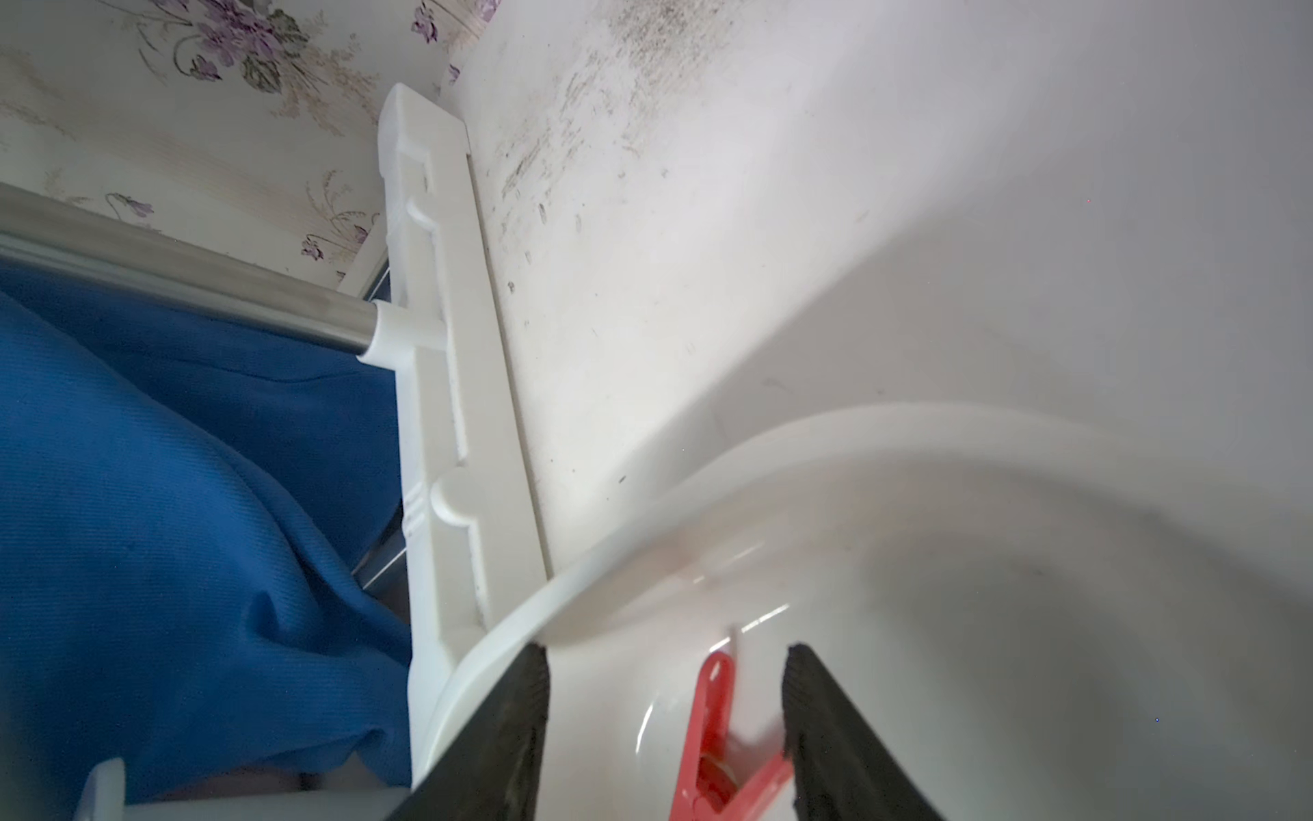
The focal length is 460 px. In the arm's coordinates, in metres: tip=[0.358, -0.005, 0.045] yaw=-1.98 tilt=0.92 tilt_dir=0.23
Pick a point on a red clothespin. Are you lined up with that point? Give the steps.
Red clothespin: pixel (714, 740)
Going straight down, the gripper lands at: (752, 636)
Offset right in the picture ≈ -0.011 m
Offset up in the picture ≈ -0.024 m
Picture right, in the arm's axes = (cos(yaw), sin(yaw)) = (cos(-1.98), sin(-1.98)) = (-0.398, -0.917)
Picture up, in the arm's axes = (-sin(yaw), cos(yaw)) = (0.917, -0.398)
Move = offset right × picture right + offset up × picture up = -0.011 × (-0.398, -0.917) + (-0.024) × (0.917, -0.398) = (-0.018, 0.020) m
Goal = tip + move = (0.358, -0.005) + (-0.018, 0.020) = (0.340, 0.015) m
Distance to move = √((-0.018)² + 0.020²) = 0.027 m
Lined up (within 0.02 m)? 0.027 ≥ 0.02, so no
